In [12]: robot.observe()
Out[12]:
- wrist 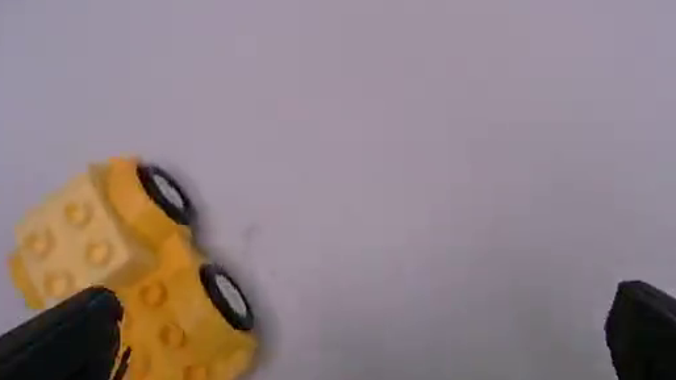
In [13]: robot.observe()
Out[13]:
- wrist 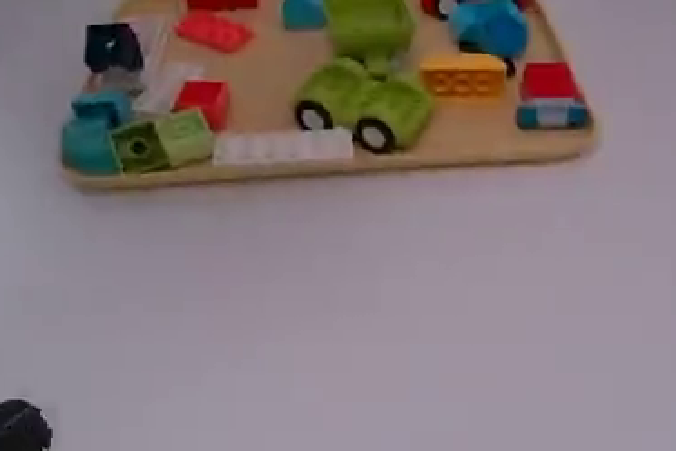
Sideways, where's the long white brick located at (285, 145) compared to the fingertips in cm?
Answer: It's 6.9 cm to the left.
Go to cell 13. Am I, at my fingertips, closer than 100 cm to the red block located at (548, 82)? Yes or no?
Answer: Yes
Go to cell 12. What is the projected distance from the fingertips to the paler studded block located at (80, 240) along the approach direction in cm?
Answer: About 6.6 cm, forward only.
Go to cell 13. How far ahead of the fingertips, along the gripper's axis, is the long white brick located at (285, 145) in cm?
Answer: 38.1 cm in the pointing direction.
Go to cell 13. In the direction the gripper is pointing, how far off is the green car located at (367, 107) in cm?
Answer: Around 39.4 cm to go.
